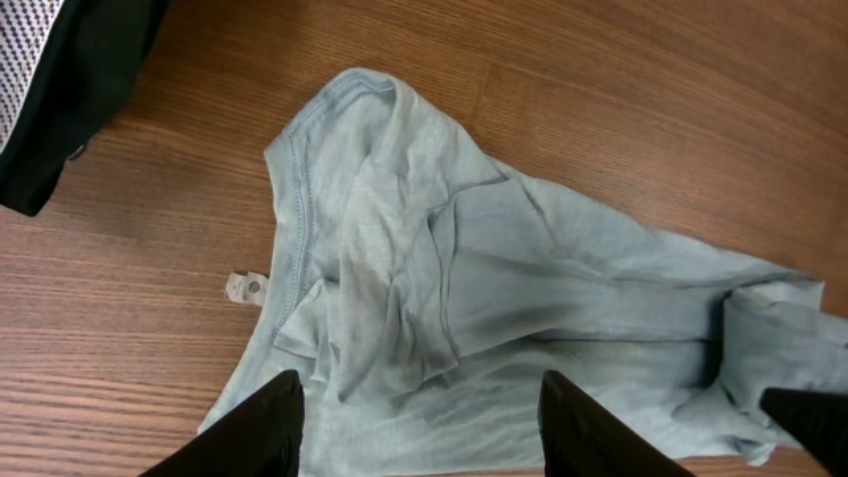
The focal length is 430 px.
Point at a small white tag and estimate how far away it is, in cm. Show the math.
Position in the image: (245, 290)
Opposite edges: (225, 284), (266, 290)
Span in the image = sqrt((266 - 225)^2 + (290 - 284)^2) = 41 px
Actual span ≈ 2.2 cm
Depth = focal length * actual span / span in the image = 430 * 2.2 / 41 = 23.1 cm
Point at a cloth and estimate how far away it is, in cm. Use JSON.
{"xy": [464, 280], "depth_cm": 28.0}
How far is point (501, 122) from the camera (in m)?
0.27
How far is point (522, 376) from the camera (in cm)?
29.8
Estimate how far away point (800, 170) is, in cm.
36.1
